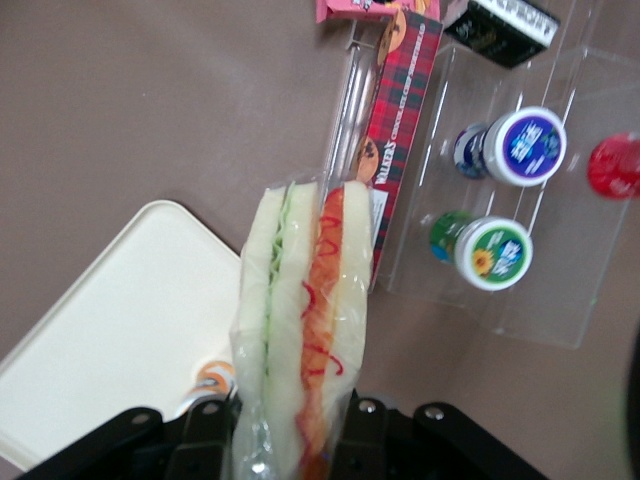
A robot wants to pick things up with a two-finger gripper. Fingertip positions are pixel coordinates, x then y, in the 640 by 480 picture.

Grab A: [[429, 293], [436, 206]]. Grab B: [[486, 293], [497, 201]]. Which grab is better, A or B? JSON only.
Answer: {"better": "B", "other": "slips"}

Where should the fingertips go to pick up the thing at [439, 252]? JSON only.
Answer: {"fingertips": [[462, 292], [494, 204]]}

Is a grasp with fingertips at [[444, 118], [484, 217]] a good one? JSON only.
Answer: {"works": false, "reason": "slips"}

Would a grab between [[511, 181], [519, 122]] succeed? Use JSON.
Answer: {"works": false, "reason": "too_narrow"}

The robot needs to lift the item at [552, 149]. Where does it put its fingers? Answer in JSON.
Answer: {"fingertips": [[504, 101], [512, 198]]}

